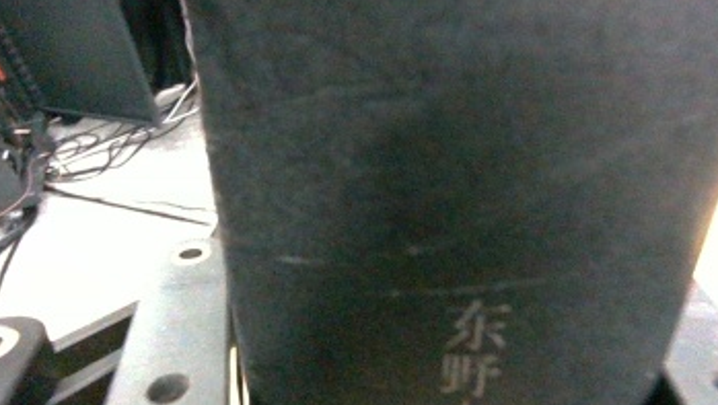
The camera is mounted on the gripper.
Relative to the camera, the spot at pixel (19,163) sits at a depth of 134.5 cm.
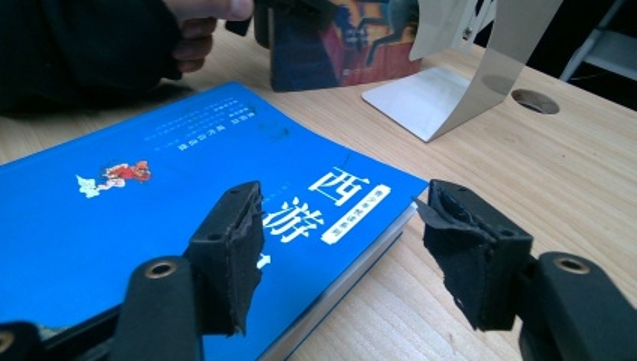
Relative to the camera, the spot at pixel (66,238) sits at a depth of 14.2 cm.
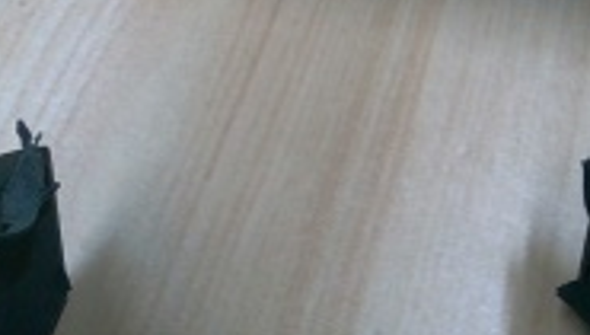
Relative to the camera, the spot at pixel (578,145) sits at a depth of 11.4 cm.
